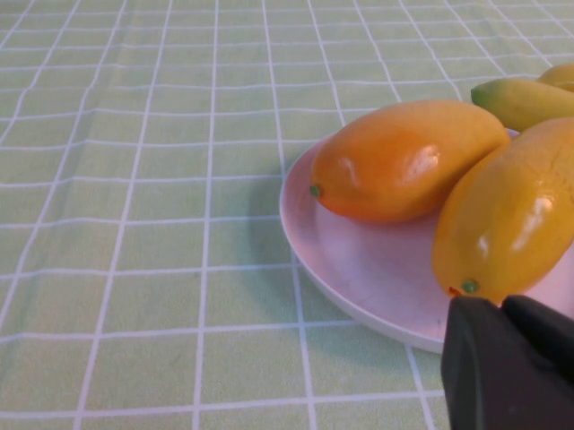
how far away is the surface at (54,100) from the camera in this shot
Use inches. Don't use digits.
seventeen inches
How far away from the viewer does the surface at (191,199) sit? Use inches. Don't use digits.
thirteen inches
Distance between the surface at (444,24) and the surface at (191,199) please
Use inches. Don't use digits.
fourteen inches
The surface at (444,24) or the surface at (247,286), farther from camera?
the surface at (444,24)
